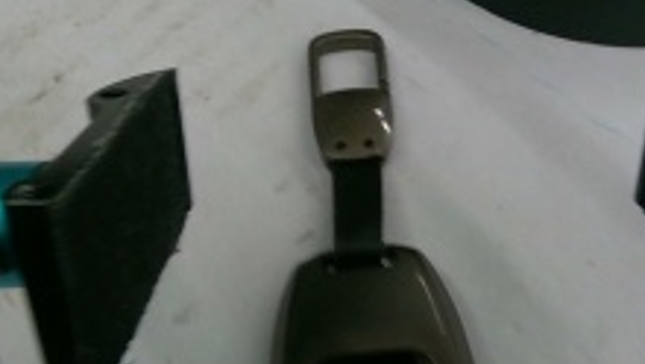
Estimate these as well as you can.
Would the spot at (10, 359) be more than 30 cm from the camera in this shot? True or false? False.
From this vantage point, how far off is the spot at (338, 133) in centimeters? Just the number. 15.5
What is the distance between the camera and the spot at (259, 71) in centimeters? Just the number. 17.6
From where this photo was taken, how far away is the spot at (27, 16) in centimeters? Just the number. 19.3
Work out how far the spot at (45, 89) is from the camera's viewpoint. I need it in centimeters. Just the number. 18.0
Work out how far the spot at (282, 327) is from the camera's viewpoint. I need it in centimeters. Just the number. 12.9
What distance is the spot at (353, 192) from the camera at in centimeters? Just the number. 14.9
